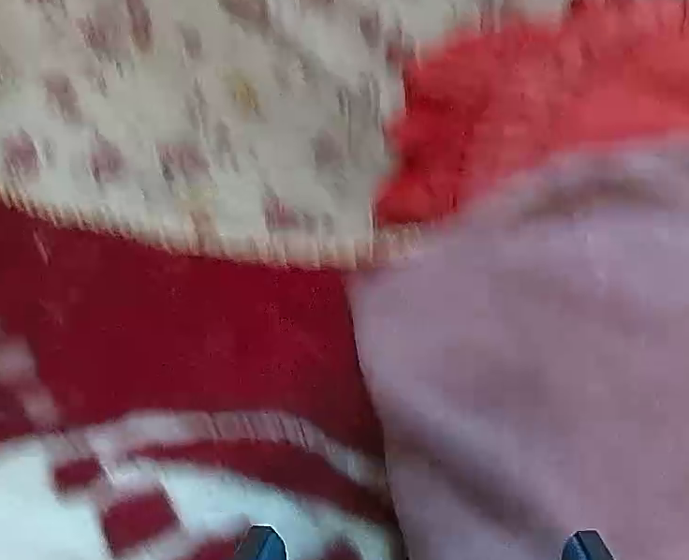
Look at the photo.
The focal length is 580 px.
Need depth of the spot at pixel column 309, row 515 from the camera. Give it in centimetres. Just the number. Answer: 15.4
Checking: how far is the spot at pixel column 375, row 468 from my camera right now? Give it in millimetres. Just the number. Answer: 171
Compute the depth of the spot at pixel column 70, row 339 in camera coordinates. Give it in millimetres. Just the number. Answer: 198
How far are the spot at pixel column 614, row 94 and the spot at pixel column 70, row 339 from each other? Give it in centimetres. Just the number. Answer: 24.1
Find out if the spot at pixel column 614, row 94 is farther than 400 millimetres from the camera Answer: no
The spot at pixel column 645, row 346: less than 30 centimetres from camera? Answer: yes
